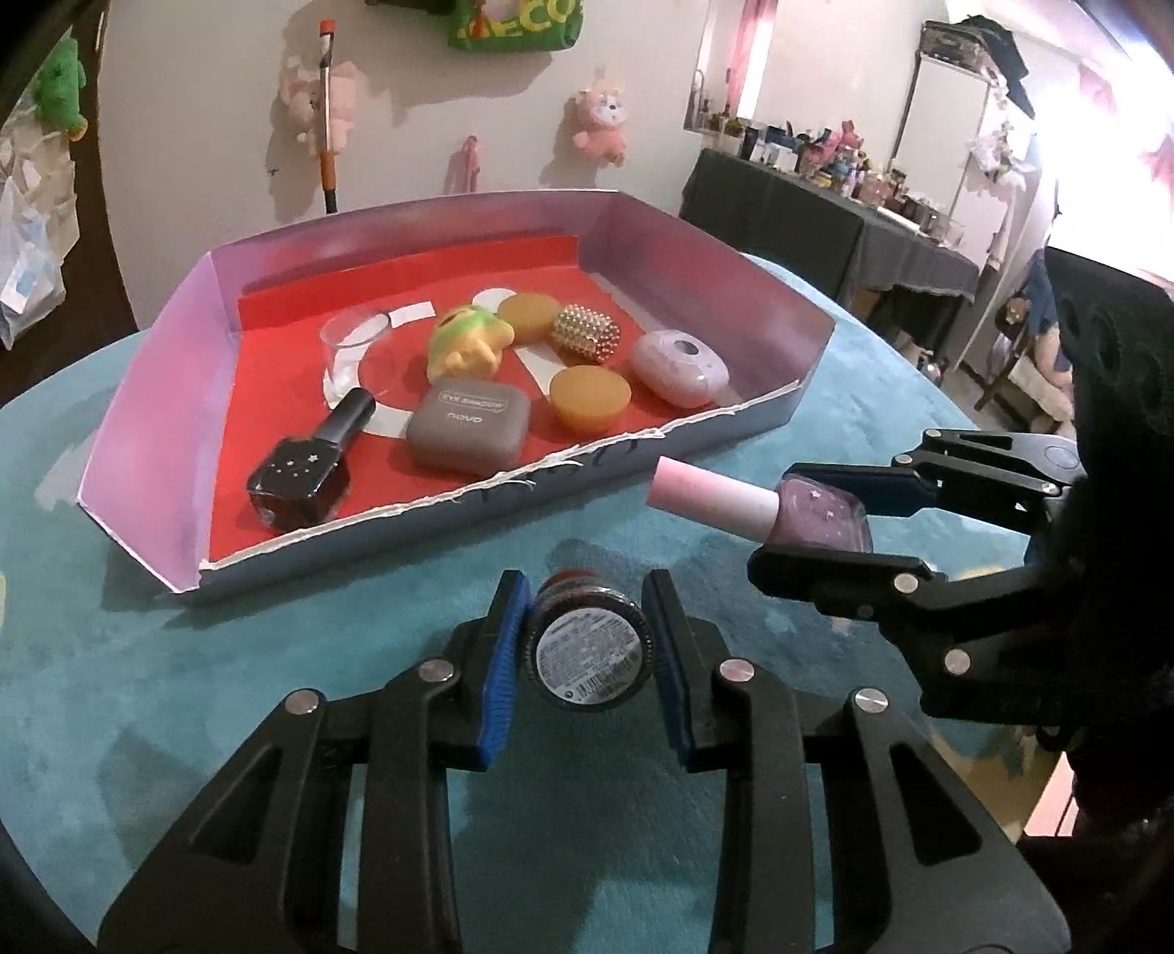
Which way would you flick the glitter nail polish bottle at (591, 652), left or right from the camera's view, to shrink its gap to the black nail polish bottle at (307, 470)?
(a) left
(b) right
a
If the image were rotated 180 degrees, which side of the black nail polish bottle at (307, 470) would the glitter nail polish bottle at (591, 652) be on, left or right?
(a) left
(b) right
a
